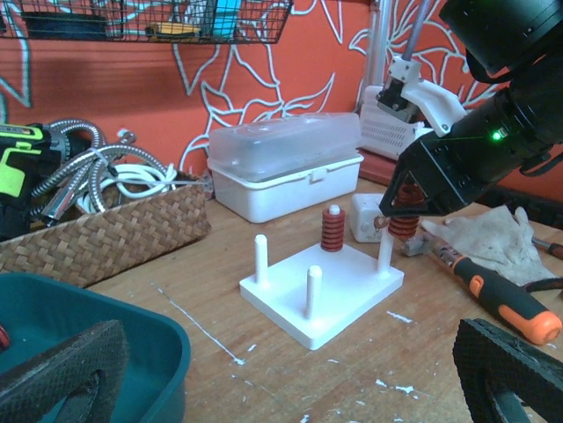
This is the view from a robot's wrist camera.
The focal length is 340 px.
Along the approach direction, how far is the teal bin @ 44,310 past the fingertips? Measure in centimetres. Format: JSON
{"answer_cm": 17.4}
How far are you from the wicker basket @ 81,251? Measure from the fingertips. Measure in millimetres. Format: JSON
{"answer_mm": 363}
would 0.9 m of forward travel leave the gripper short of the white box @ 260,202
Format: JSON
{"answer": false}
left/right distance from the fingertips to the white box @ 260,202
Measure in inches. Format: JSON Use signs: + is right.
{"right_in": -1.8}
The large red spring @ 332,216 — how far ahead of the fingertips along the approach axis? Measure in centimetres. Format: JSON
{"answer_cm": 31.9}
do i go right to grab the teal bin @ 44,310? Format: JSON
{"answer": false}
